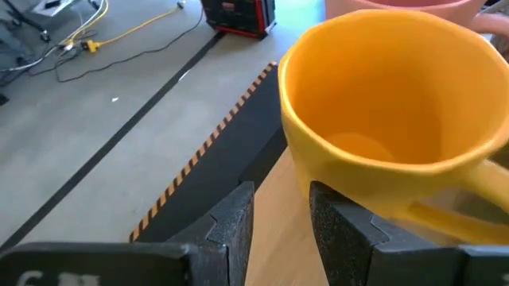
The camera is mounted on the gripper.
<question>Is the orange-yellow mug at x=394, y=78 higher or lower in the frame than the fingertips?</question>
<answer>higher</answer>
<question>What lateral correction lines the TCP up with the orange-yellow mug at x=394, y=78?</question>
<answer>right 0.062 metres</answer>
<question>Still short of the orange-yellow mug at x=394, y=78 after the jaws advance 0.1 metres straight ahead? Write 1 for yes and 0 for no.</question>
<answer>0</answer>
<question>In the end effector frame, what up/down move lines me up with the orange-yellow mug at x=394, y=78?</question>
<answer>up 0.043 metres</answer>
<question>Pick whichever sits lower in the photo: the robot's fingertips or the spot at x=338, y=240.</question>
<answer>the spot at x=338, y=240</answer>
